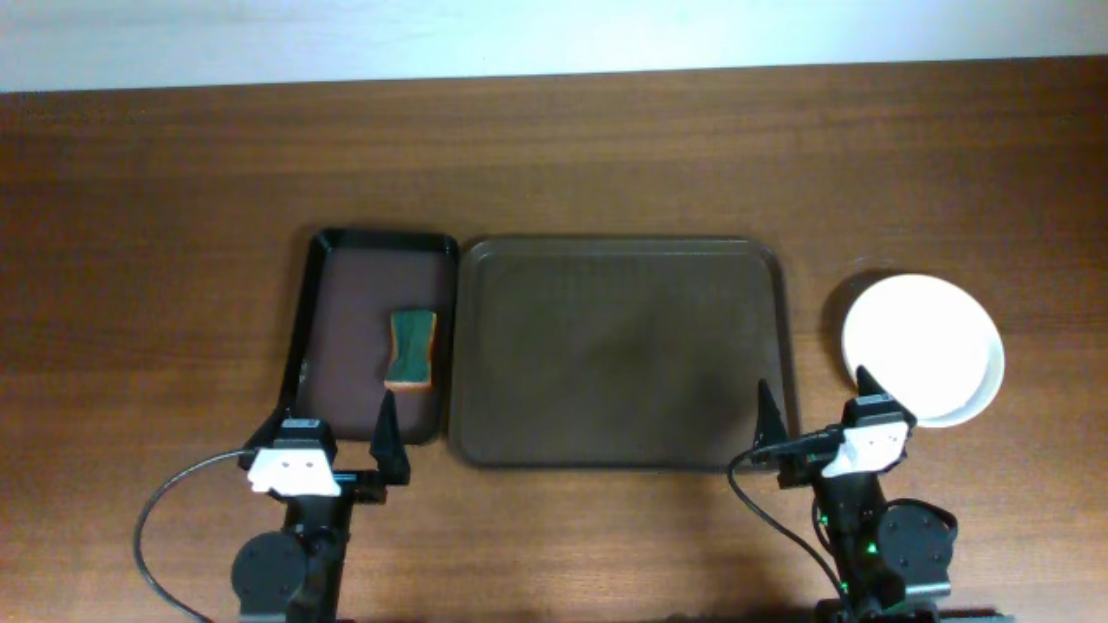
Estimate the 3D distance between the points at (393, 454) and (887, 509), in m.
0.412
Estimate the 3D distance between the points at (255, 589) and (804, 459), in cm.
46.2
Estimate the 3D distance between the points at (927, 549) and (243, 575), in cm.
51.5
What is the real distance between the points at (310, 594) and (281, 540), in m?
0.054
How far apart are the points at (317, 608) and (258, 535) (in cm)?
9.3
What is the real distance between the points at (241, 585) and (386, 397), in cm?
21.7
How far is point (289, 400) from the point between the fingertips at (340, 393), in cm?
4.9
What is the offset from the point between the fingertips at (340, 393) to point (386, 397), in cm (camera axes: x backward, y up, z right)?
1.8, -0.1, 4.9
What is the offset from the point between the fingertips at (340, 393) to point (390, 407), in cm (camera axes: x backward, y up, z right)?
1.5, -1.2, 5.2
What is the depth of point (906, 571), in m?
0.587
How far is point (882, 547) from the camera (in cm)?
59.6
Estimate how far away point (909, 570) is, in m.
0.588
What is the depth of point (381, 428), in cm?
72.3
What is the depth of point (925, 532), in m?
0.601
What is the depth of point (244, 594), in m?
0.588
